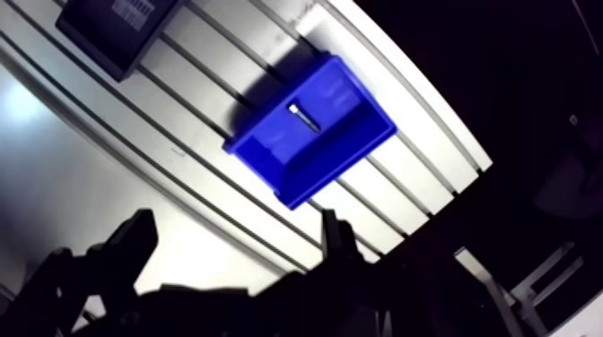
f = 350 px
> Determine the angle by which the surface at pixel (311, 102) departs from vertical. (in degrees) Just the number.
88
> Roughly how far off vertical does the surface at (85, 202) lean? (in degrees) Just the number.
90
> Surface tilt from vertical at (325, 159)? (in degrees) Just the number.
5
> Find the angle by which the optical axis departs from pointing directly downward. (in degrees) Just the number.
26
